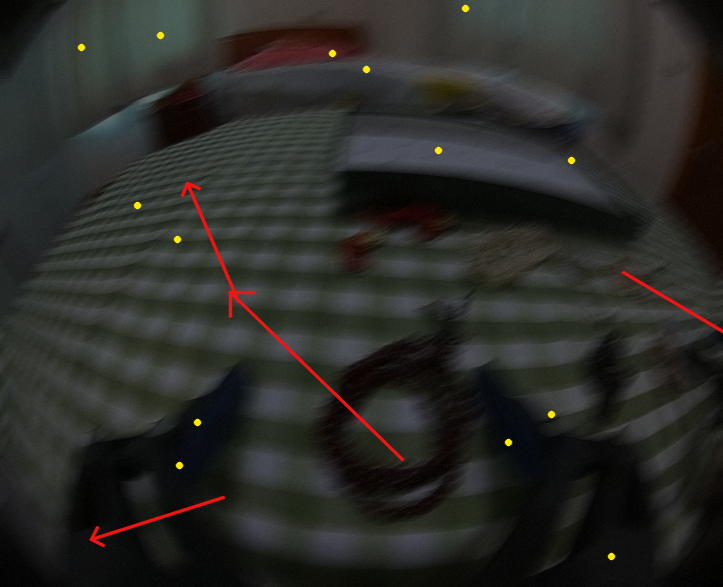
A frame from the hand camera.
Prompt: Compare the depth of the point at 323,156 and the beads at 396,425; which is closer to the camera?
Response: The beads at 396,425

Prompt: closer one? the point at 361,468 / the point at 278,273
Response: The point at 361,468

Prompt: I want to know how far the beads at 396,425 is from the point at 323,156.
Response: Approx. 27.1 centimetres

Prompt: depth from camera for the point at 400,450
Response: Approx. 9.6 centimetres

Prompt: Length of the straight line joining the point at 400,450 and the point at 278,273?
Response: Approx. 11.5 centimetres

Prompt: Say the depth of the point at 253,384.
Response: Approx. 11.3 centimetres

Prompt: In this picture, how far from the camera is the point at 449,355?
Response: Approx. 12.3 centimetres

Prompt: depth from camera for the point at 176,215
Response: Approx. 20.7 centimetres

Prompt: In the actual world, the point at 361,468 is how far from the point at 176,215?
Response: Approx. 24.8 centimetres

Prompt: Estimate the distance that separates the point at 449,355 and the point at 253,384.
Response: Approx. 9.1 centimetres

